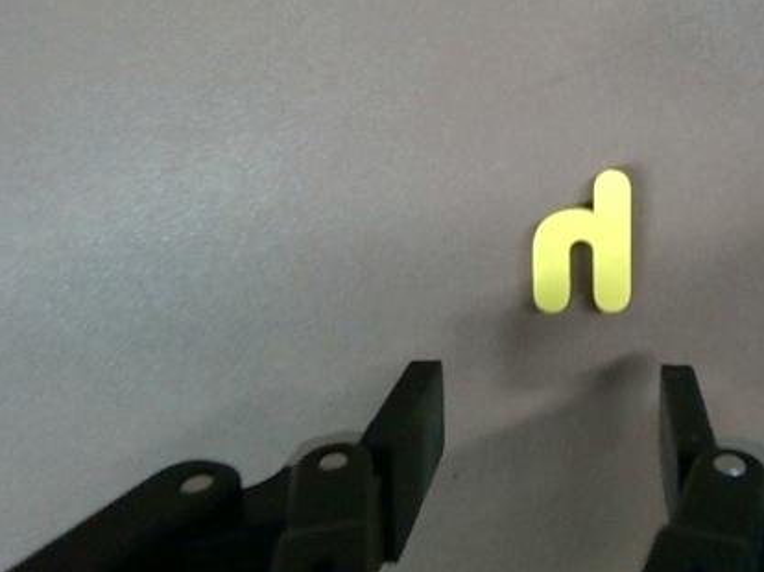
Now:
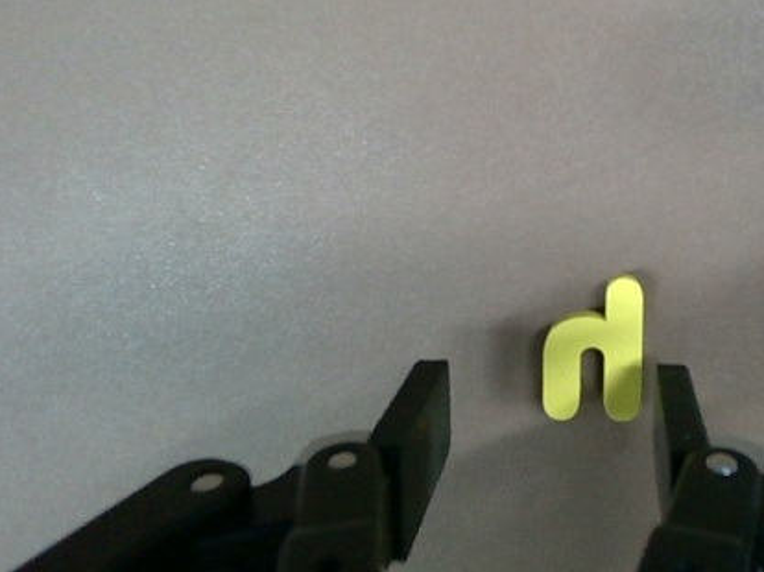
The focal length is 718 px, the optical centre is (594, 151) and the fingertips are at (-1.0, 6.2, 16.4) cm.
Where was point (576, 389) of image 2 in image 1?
[566, 281]
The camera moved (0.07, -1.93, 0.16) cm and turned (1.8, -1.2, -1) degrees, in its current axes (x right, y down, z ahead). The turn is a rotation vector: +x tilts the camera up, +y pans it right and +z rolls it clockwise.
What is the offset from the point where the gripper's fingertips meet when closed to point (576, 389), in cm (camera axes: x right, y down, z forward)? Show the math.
In image 1: (566, 281)
Lens distortion: small
Corrected for the turn = (566, 281) rotated by (-1.8, 1.2, 1) degrees = (578, 304)
Shift in y = 304 − 389 = -85 px
Pixels from centre = 304 − 151 = 153 px
Depth = (focal length × move down − pixels from centre × move ahead) / shift = (718 × (-1.93) − 153 × 0.16) / (-85) = (-1385.74 − 24.48) / (-85) = -1410.22 / (-85) = 16.6 cm
Right of the camera = (x − centre x) × depth / focal length = (576 − 594) × 16.6 / 718 = -0.4 cm
Down from the camera = (y − centre y) × depth / focal length = (389 − 151) × 16.6 / 718 = 5.5 cm
From the fingertips = (right, down, depth) − fingertips = (-0.4, 5.5, 16.6) − (-1.0, 6.2, 16.4) = (0.6, -0.7, 0.2) cm
Between the fingers? yes
